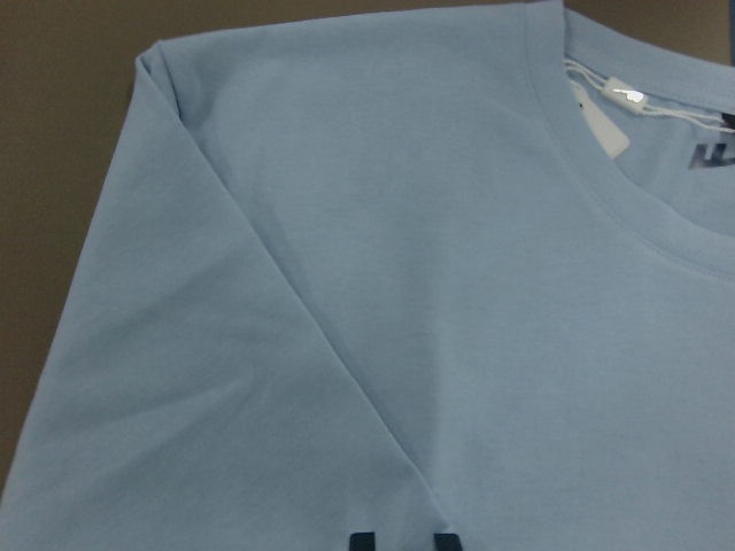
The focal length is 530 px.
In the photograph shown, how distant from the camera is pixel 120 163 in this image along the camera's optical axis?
0.200m

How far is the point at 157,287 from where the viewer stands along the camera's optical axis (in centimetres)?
19.0

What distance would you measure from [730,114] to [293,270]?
19.9 cm

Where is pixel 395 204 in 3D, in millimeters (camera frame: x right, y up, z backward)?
(11, 28, -206)

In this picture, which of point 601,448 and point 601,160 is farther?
point 601,160

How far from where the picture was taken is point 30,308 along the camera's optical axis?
0.604 ft

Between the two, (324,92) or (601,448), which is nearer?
(601,448)

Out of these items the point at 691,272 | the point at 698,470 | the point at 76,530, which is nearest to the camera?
the point at 76,530

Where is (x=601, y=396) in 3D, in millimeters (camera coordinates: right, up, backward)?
(84, -43, -193)

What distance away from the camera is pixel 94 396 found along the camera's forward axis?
17.9cm

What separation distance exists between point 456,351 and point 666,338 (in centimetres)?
8.2

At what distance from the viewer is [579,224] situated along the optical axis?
21.0 centimetres

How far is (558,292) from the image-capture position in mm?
202

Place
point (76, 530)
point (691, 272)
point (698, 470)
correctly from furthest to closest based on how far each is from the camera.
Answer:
point (691, 272), point (698, 470), point (76, 530)

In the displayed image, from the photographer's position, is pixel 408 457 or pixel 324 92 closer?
pixel 408 457

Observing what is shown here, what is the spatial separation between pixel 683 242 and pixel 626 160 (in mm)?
40

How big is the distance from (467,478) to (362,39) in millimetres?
176

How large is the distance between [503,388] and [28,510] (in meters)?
0.162

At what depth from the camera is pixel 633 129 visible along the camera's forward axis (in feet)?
0.734

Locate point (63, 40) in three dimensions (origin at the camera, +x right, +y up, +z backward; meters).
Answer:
(-0.121, 0.094, -0.211)

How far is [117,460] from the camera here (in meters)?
0.175

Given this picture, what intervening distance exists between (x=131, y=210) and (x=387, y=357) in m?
0.108

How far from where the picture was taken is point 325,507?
0.579ft
